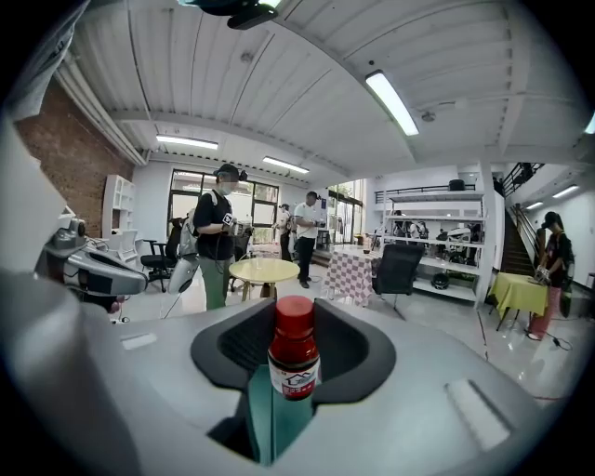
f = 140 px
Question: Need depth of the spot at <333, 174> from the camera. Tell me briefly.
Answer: From the viewpoint of this photo, the spot at <333, 174> is 436.6cm away.

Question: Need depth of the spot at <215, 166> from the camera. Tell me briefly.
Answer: From the viewpoint of this photo, the spot at <215, 166> is 373.4cm away.

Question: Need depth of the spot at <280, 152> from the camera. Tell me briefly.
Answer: From the viewpoint of this photo, the spot at <280, 152> is 331.5cm away.

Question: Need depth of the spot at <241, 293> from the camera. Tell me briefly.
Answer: From the viewpoint of this photo, the spot at <241, 293> is 208.4cm away.

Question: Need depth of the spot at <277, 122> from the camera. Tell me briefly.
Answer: From the viewpoint of this photo, the spot at <277, 122> is 211.3cm away.

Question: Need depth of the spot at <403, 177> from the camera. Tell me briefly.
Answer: From the viewpoint of this photo, the spot at <403, 177> is 512.1cm away.

